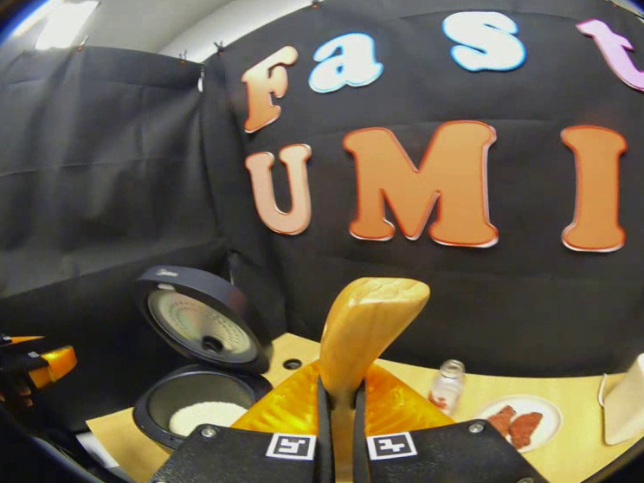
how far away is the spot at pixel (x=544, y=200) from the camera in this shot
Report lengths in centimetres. 43 cm from the camera.
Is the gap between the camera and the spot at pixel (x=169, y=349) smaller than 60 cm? Nope.
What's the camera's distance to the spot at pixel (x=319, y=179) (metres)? 0.75 m, roughly.
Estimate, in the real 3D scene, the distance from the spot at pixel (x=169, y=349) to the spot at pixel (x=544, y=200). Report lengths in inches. Best guess: 57 in.
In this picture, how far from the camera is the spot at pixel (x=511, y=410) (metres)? Looks like 0.36 m.
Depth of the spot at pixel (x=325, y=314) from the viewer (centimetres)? Depth: 86 cm.
